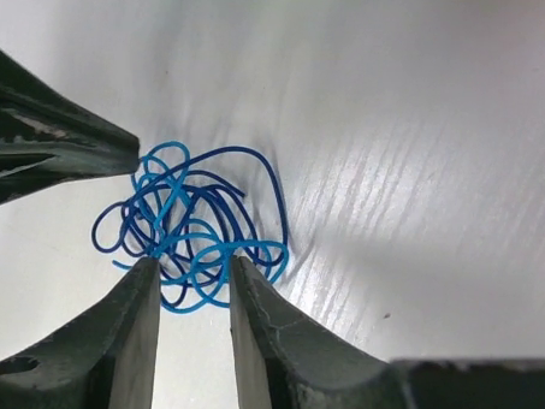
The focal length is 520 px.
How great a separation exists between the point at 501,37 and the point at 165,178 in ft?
0.424

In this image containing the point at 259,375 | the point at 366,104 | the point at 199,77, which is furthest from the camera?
the point at 199,77

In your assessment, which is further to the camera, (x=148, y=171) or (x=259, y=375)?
(x=148, y=171)

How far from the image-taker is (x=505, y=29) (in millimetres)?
162

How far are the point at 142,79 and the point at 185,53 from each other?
0.025m

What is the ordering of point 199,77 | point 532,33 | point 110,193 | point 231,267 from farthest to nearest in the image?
point 110,193 → point 199,77 → point 532,33 → point 231,267

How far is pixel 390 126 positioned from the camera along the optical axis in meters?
0.178

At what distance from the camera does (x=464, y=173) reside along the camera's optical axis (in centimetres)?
16.8

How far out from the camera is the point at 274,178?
0.648 feet

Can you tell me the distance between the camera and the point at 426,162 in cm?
17.3

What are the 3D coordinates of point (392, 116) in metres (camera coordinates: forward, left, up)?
(0.177, -0.038, 0.029)

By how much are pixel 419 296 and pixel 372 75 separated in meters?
0.074

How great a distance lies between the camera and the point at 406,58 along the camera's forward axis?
0.574 ft

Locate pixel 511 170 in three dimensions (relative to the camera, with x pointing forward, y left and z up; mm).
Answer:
(162, -69, 10)

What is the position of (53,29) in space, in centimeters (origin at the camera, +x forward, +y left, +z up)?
(25.2, 11.1, 8.9)

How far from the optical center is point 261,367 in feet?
0.245

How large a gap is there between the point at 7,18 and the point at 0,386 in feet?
0.943

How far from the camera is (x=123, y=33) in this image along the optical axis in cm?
23.0

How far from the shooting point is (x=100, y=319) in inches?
3.62

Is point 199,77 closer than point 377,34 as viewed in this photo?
No

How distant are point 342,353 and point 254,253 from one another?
0.120 meters

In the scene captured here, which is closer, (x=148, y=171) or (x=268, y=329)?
(x=268, y=329)

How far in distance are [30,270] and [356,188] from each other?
0.185m
